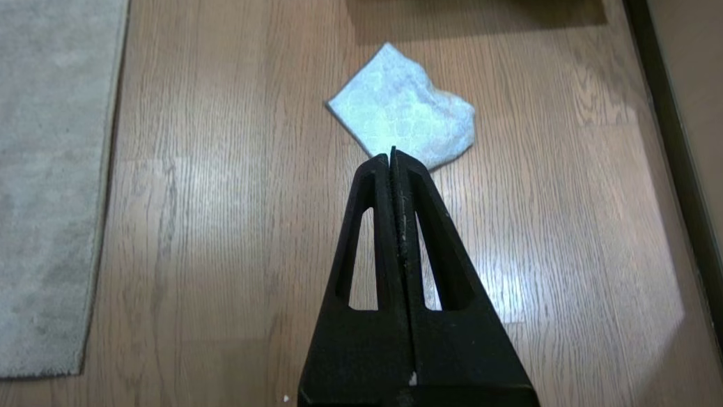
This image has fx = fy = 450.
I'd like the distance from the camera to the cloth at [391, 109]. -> about 73.3 centimeters
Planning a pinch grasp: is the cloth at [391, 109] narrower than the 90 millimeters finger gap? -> no
